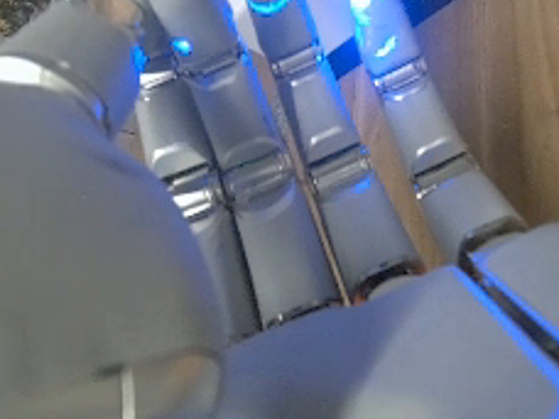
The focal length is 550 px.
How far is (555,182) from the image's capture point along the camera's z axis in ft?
0.68

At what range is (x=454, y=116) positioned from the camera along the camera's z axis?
25.3 centimetres

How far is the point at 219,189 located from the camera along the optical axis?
13.2 centimetres

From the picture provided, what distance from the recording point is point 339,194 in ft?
0.43

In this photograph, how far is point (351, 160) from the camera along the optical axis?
0.14 metres

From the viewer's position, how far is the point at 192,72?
0.420 feet

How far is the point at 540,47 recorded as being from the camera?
0.732 ft

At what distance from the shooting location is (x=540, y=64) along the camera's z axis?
0.728ft
